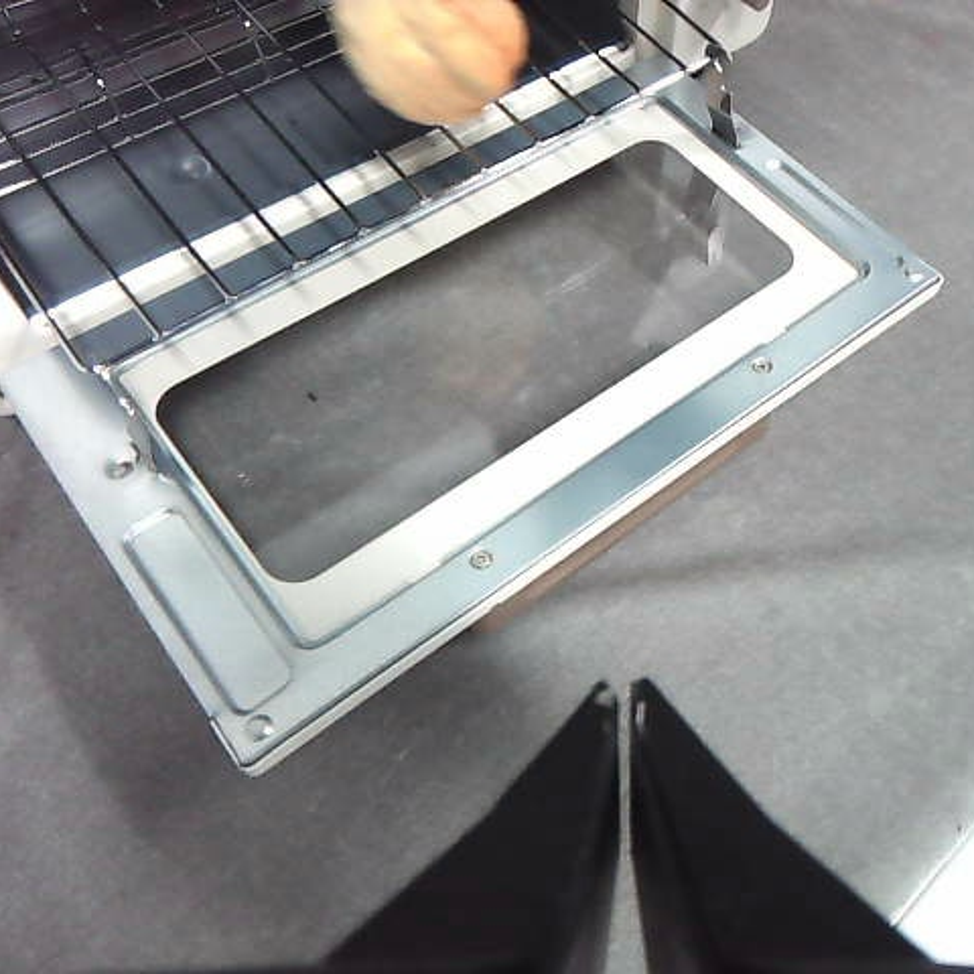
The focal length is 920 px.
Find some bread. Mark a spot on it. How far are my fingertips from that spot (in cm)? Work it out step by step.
Where the fingertips would meet: pixel (633, 709), depth ≈ 12.3 cm
Bread: pixel (433, 59), depth ≈ 32.0 cm
Forward = object depth − fingertip depth = 32.0 − 12.3 = 19.7 cm
Right of the fingertips ≈ -6.7 cm
Down from the fingertips ≈ -17.8 cm
Total distance = √(forward² + right² + down²) = √(19.7² + (-6.7)² + (-17.8)²) = 27.4 cm
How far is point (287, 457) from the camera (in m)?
0.34
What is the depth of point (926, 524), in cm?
34.6
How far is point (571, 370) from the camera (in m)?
0.37
